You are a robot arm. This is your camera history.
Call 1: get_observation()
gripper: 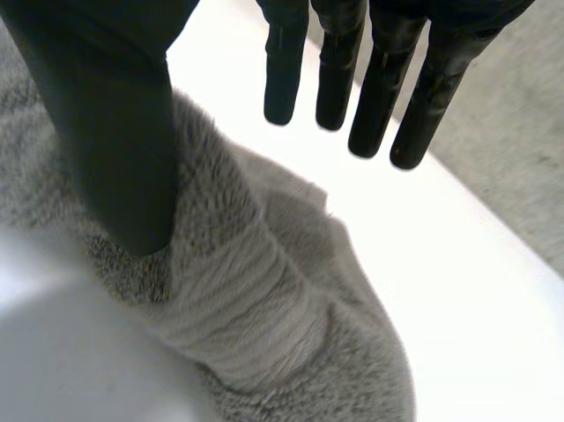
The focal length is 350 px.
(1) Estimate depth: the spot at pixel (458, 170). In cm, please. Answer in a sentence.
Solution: The spot at pixel (458, 170) has a depth from the camera of 59.5 cm.
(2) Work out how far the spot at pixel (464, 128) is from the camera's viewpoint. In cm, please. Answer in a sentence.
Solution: By my estimate, the spot at pixel (464, 128) is 57.0 cm from the camera.
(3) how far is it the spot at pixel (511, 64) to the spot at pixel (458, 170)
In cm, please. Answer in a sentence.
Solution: The 3D distance between the spot at pixel (511, 64) and the spot at pixel (458, 170) comes to 17.6 cm.
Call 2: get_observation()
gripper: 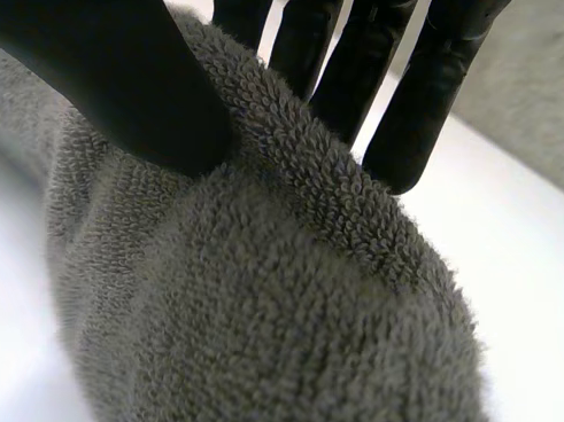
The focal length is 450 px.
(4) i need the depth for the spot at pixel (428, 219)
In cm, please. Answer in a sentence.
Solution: The z-distance from the camera to the spot at pixel (428, 219) is 45.6 cm.
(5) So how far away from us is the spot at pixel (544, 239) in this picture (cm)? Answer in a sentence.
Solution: Measured from the camera, the spot at pixel (544, 239) is 50.9 cm away.
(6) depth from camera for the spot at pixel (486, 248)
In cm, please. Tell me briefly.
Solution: The spot at pixel (486, 248) sits 46.0 cm from the camera.
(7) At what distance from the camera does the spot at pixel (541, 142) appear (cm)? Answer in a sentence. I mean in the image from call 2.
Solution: The camera sees the spot at pixel (541, 142) at a depth of 61.5 cm.
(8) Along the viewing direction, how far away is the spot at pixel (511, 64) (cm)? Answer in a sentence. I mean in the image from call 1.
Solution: Along the camera's viewing axis, the spot at pixel (511, 64) is 51.2 cm out.
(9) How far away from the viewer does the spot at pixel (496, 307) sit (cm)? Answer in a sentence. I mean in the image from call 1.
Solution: The estimated depth of the spot at pixel (496, 307) from the camera is 42.0 cm.
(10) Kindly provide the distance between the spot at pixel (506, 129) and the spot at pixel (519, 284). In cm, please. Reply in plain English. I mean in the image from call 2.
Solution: Straight-line distance, the spot at pixel (506, 129) to the spot at pixel (519, 284): 28.8 cm.
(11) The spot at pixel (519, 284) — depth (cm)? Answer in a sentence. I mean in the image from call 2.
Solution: Along the camera's viewing axis, the spot at pixel (519, 284) is 43.4 cm out.
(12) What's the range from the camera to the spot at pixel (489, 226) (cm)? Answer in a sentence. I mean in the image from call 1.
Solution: The photo places the spot at pixel (489, 226) at a depth of 54.2 cm.
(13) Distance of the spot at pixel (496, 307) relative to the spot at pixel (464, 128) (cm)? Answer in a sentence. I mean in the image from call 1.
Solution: The distance separating the spot at pixel (464, 128) and the spot at pixel (496, 307) is roughly 29.8 cm.
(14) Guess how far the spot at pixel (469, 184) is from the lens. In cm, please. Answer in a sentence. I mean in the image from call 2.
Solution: Relative to the camera, the spot at pixel (469, 184) sits at a depth of 54.0 cm.
